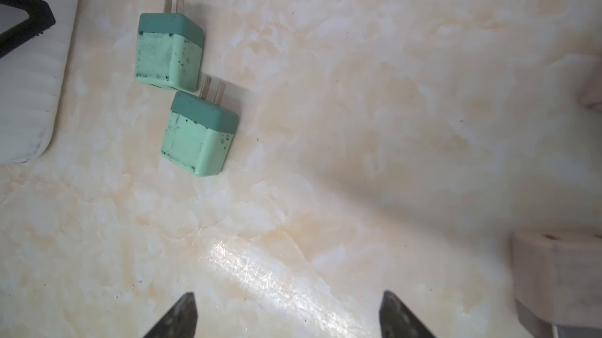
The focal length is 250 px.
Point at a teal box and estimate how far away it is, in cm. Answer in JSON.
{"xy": [169, 37], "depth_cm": 17.3}
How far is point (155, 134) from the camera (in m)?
0.212
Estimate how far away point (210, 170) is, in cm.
17.6
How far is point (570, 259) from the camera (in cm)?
10.5
